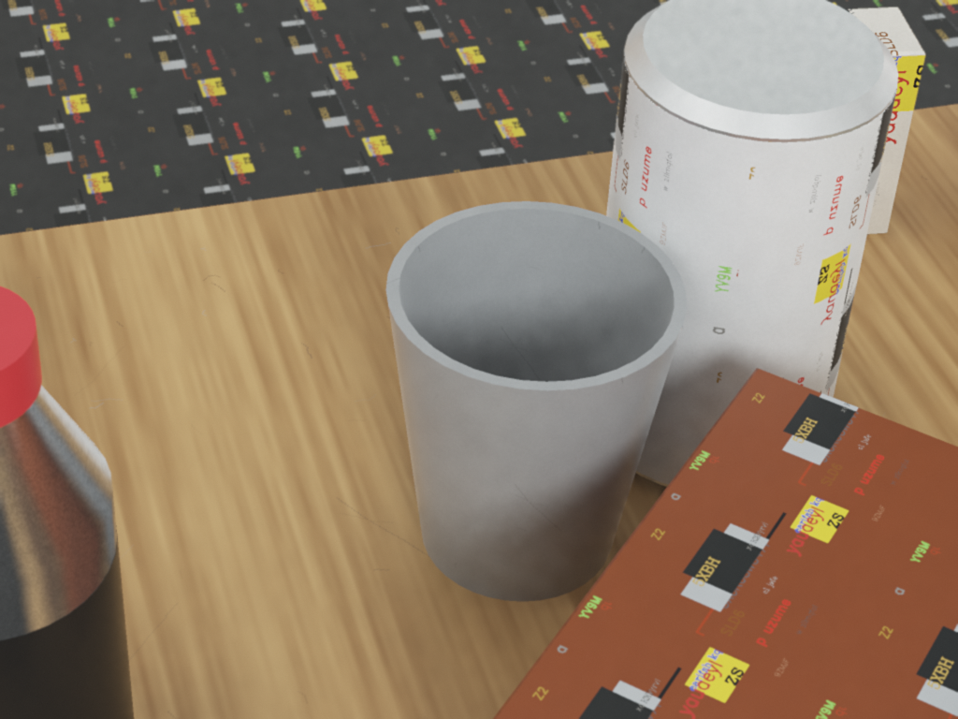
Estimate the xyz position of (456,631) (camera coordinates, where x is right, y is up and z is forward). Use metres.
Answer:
(-0.006, -0.067, 0.525)

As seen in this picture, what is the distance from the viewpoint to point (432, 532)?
1.743 ft

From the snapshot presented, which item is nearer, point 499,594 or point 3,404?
point 3,404

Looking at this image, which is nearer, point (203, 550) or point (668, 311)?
point (668, 311)

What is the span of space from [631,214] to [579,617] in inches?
4.84

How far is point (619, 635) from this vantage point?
0.435 metres

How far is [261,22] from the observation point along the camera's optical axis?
8.067ft

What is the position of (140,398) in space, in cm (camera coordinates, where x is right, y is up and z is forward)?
(-9.3, -1.1, 58.4)

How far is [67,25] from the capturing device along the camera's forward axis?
2433 millimetres

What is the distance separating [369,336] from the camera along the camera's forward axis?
0.609 meters

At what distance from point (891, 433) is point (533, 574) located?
97mm

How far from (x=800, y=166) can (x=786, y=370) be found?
0.064 metres

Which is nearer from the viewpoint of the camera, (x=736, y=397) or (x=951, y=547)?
(x=951, y=547)

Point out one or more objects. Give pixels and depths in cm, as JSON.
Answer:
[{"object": "cup", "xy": [524, 445], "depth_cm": 48.7}]

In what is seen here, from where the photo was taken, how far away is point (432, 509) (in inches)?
20.62

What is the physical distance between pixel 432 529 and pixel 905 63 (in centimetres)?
20.6

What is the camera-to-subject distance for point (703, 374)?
53.4 centimetres

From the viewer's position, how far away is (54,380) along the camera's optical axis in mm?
588
